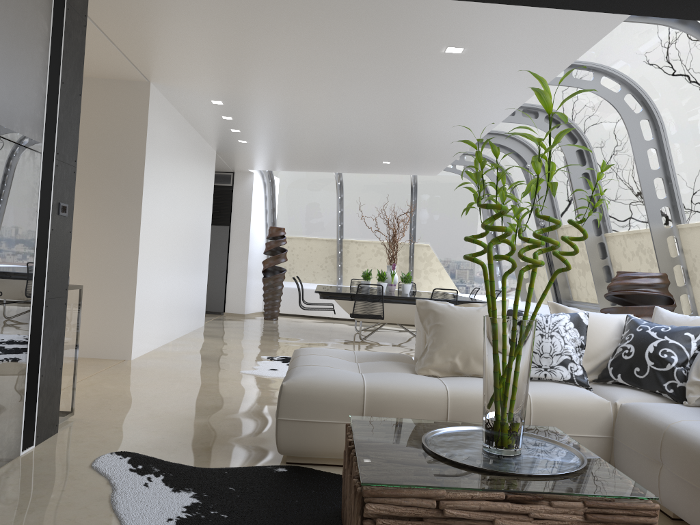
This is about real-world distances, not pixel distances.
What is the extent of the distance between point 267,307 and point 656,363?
29.3 ft

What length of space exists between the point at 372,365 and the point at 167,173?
4369 millimetres

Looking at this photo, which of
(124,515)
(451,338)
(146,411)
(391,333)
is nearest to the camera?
(124,515)

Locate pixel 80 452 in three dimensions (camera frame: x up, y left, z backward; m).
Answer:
(-1.03, 1.47, -3.30)

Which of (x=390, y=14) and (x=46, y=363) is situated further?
(x=390, y=14)

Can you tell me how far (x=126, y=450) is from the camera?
338 centimetres

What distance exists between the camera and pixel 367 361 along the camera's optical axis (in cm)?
421

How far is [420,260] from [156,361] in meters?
7.37

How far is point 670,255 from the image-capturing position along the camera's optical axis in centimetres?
618

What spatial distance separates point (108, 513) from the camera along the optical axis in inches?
100

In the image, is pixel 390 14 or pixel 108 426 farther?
pixel 390 14

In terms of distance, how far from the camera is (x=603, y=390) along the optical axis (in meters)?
3.60

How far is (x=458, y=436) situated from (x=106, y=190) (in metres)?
5.02

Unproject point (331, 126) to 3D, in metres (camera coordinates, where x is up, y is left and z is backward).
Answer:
(1.74, 0.23, -7.75)

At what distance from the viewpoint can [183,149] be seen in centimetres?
790

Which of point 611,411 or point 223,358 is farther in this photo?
point 223,358

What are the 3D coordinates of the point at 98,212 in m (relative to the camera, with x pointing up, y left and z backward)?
(0.51, 2.61, -6.28)

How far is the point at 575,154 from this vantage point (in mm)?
7534

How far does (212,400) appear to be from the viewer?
4727 millimetres

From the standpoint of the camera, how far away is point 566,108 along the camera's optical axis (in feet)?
23.7

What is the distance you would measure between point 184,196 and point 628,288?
219 inches

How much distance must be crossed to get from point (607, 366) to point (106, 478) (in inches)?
114

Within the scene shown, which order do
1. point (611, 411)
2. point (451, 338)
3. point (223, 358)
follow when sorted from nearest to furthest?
point (611, 411)
point (451, 338)
point (223, 358)
